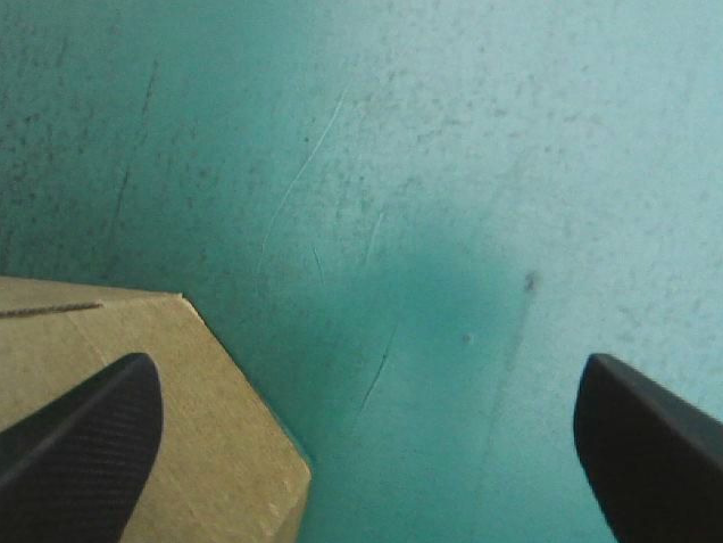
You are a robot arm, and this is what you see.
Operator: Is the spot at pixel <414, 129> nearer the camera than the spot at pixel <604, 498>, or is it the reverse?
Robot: The spot at pixel <604, 498> is in front.
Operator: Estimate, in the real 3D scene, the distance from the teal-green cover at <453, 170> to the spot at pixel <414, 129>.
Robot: Around 2.5 centimeters, point to point.
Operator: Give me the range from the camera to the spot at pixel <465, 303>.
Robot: 25.1 centimeters, roughly.
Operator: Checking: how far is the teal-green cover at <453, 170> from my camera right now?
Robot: Looks like 24.8 centimeters.
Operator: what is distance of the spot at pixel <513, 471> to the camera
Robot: Approximately 25.4 centimeters.
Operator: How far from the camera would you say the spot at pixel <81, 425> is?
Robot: I'd estimate 9.2 centimeters.
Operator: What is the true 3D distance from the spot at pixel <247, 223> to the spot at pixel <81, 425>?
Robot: I'd say 17.6 centimeters.
